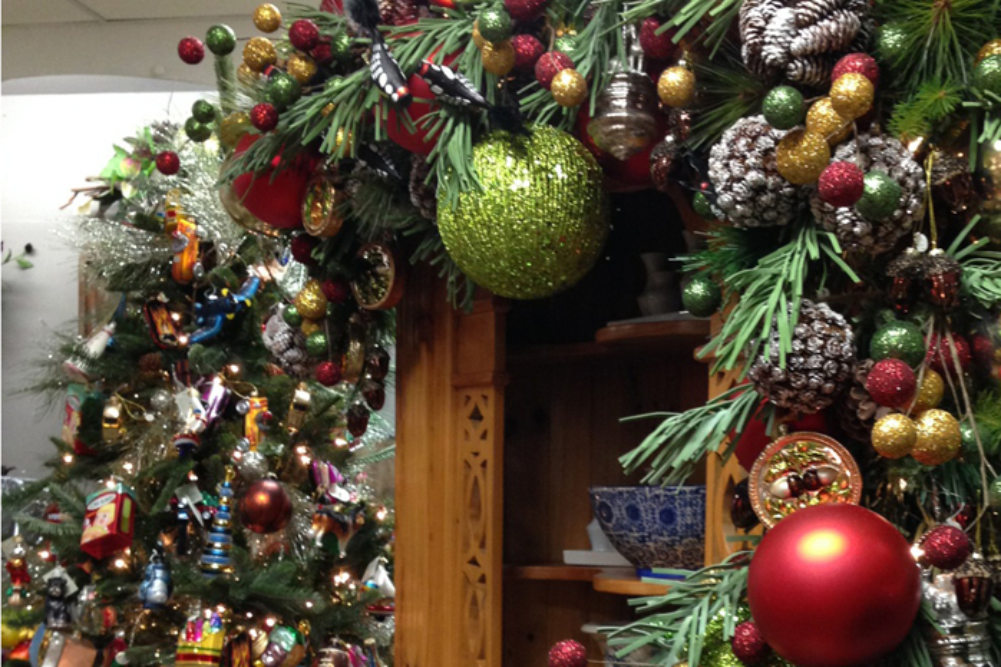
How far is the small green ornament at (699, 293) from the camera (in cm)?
112.6
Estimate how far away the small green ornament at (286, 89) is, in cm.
144.0
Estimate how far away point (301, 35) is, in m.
1.451
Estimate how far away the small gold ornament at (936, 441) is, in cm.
91.9
